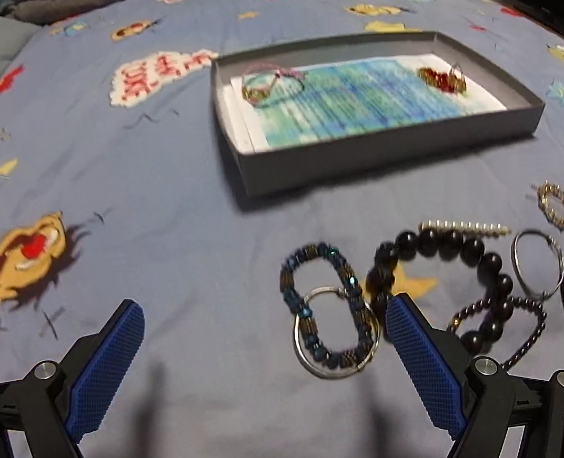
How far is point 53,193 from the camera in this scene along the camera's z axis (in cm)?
23.1

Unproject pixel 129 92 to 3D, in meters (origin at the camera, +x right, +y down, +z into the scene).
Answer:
(-0.180, -0.162, 0.330)

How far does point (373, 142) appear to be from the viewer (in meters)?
0.198

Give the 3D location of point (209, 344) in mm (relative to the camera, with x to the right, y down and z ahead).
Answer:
(-35, 58, 151)

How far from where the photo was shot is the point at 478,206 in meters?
0.194

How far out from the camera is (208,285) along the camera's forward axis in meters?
0.173

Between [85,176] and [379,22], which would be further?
[379,22]

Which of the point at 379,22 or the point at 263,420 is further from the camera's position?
the point at 379,22

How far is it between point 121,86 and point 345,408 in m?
0.407

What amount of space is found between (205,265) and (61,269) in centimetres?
10.1

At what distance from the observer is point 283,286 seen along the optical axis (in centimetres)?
17.1

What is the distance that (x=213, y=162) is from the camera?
24.4 cm

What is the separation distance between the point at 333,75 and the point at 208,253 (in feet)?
0.809

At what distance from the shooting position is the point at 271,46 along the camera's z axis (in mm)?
309

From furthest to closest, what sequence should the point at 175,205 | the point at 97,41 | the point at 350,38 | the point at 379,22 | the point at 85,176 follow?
1. the point at 97,41
2. the point at 379,22
3. the point at 350,38
4. the point at 85,176
5. the point at 175,205

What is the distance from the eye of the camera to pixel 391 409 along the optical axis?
133 mm

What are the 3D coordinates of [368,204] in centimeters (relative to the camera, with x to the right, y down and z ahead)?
(5.5, -1.5, 20.3)

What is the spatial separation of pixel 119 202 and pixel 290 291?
147 millimetres

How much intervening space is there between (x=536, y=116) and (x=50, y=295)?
0.414 metres

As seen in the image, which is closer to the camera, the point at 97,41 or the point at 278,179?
the point at 278,179

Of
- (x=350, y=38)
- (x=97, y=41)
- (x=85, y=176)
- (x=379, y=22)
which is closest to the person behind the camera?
(x=85, y=176)

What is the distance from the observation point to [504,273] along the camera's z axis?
0.157 meters

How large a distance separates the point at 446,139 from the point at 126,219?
24.1 centimetres
